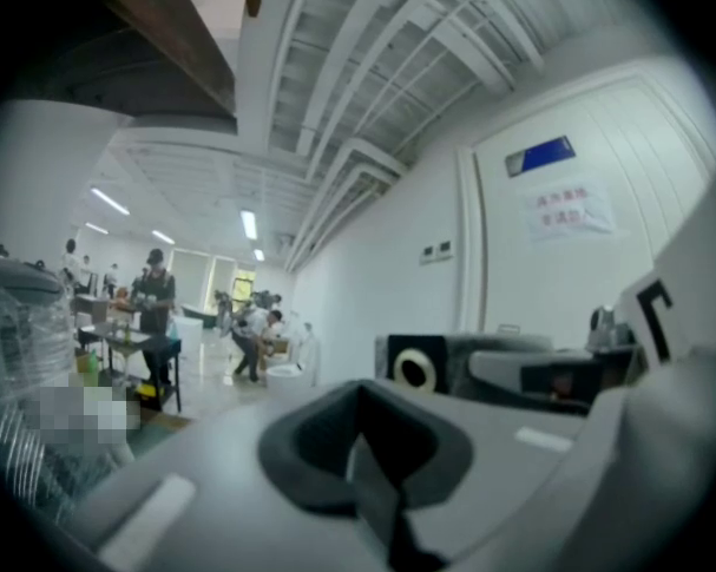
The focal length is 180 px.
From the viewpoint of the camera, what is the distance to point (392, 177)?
52.43 inches

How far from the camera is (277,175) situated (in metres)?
1.86

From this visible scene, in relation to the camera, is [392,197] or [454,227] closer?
[454,227]

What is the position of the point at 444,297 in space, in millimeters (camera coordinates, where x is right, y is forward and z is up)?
(405, 785, -54)

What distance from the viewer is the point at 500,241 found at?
563 millimetres

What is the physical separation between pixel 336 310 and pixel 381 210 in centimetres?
117.7

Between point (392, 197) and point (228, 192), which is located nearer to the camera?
point (392, 197)

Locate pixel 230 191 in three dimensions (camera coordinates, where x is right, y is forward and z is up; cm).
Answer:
(-166.3, 188.6, 125.5)

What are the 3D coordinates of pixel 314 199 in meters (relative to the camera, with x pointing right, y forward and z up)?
(-0.463, 1.766, 0.922)

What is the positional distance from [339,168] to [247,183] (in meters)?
1.59

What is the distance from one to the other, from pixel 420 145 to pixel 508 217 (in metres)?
1.04

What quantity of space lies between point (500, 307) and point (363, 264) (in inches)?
47.90

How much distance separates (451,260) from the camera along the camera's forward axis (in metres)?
0.79

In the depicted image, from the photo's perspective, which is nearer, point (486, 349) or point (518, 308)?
point (486, 349)

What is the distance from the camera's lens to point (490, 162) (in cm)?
61.1

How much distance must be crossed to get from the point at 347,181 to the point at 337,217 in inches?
24.64

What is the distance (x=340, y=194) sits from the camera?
1638mm

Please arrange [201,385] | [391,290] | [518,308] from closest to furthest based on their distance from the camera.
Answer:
[518,308] < [391,290] < [201,385]

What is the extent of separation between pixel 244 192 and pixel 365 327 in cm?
257.5

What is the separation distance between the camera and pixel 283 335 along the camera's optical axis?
136.79 inches

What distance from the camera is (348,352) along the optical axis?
5.081 ft

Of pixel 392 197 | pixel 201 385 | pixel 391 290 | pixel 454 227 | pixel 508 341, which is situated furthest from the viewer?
pixel 201 385

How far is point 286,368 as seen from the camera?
227.7 cm
